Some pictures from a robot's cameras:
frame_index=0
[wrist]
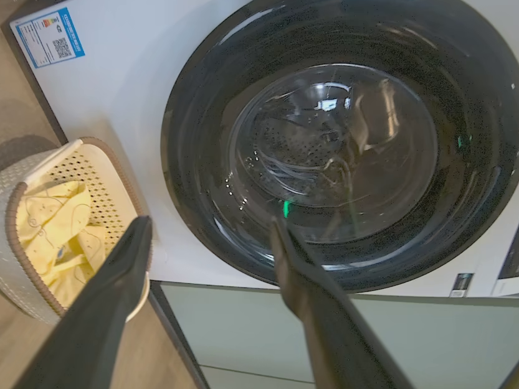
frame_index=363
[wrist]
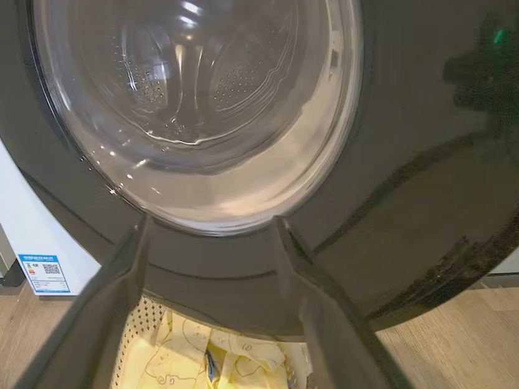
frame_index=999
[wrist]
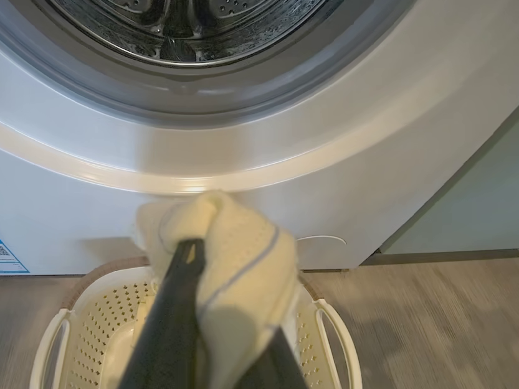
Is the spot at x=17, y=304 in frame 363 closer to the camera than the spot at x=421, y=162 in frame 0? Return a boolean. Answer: False
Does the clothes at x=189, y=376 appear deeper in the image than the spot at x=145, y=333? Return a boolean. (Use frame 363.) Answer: False
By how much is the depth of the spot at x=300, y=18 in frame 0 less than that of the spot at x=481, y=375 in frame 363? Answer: 266 millimetres.
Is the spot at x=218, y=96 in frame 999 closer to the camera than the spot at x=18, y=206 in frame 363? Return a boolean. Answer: True
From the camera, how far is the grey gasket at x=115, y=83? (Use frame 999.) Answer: 233 millimetres.
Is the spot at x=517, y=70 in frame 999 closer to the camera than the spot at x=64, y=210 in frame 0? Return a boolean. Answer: True
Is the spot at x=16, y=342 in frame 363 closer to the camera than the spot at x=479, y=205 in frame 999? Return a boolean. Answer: False
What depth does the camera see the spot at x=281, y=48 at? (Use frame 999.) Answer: 244 millimetres.
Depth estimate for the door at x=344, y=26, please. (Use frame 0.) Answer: 344 millimetres.
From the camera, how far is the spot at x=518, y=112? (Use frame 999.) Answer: 292 millimetres.
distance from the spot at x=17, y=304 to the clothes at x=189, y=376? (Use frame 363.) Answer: 413 millimetres.
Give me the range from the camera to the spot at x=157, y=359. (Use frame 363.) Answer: 465 millimetres.
